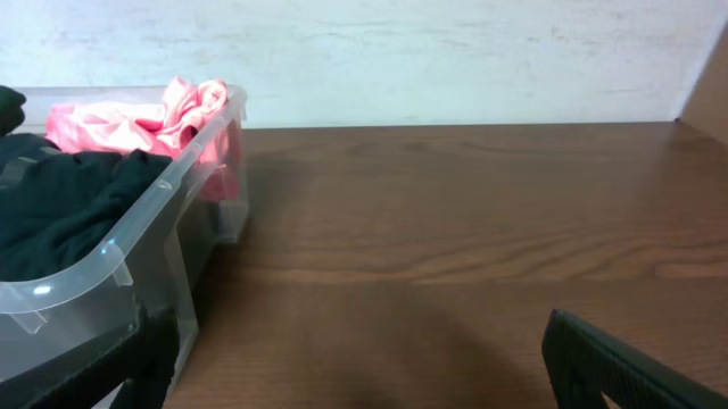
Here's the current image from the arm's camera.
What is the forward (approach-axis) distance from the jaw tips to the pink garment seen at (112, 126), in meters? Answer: Approximately 0.246 m
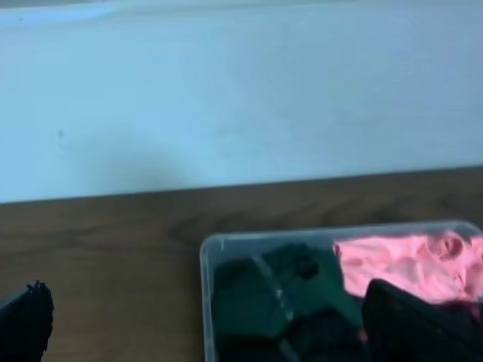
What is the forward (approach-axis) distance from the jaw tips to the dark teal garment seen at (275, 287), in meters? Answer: Approximately 0.243 m
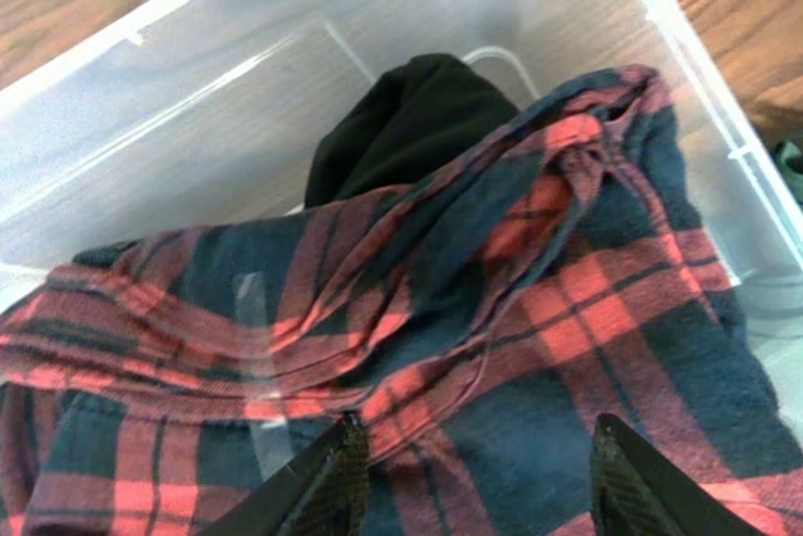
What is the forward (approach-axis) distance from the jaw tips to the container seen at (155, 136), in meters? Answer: Approximately 0.132 m
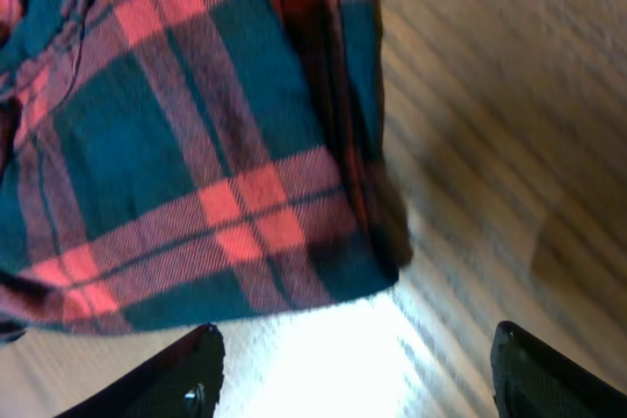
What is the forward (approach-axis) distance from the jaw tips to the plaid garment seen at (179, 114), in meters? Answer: Approximately 0.051 m
